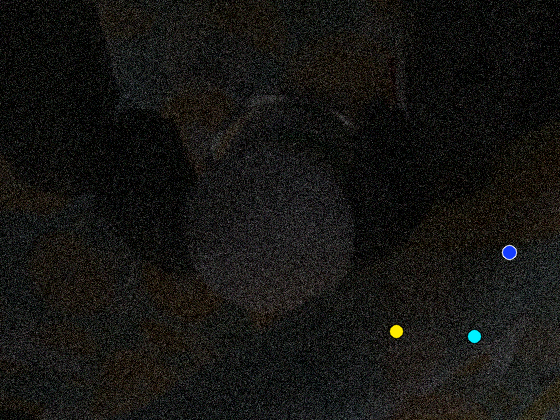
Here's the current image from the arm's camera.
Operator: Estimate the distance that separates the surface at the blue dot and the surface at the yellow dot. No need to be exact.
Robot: 1 in
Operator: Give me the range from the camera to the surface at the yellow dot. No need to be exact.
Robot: 3 in
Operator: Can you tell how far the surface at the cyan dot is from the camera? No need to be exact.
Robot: 2 in
